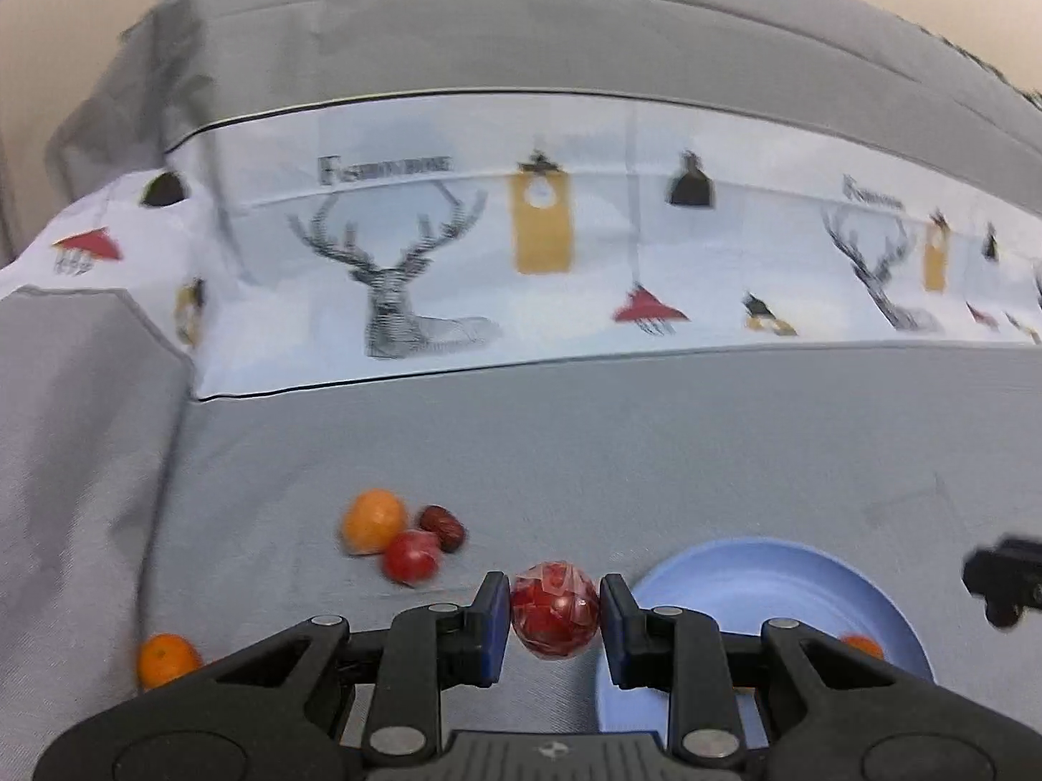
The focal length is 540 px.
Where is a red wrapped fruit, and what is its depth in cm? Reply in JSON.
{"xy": [555, 618], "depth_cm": 13.7}
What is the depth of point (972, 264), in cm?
65.6
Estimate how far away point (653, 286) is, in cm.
55.0
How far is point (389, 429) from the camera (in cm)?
39.2
